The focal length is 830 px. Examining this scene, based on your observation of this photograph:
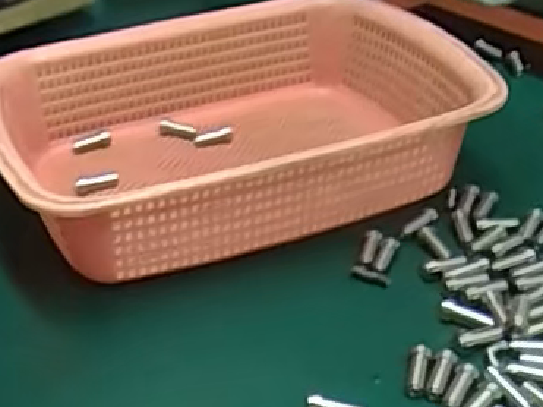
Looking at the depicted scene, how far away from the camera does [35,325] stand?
1.482 feet

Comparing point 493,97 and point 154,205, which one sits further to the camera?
point 493,97

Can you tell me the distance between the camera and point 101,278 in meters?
0.461

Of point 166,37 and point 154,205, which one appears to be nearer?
point 154,205

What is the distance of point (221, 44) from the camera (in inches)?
24.27

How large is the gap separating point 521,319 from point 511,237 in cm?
8.1

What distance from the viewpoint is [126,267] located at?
1.482 feet

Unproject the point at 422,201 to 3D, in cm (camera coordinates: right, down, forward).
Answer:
(9.2, -0.1, 52.1)

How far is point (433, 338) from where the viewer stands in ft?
1.411

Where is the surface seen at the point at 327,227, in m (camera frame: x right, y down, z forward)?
(0.033, 0.015, 0.497)

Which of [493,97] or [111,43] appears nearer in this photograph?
[493,97]

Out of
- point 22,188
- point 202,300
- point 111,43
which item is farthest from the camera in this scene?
point 111,43

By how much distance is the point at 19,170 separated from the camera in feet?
1.402

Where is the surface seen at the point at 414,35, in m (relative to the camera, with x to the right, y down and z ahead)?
(0.100, -0.118, 0.598)

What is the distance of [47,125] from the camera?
587 millimetres

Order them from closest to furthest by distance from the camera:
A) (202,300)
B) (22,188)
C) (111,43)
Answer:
(22,188) < (202,300) < (111,43)

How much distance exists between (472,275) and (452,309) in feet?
0.102

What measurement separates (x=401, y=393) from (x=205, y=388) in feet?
0.310

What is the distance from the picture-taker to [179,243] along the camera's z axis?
451 mm

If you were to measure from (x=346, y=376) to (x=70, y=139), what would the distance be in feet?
0.958

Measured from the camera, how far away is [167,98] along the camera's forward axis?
62.3cm

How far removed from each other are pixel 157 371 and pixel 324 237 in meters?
0.139

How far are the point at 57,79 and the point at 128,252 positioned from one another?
7.59 inches
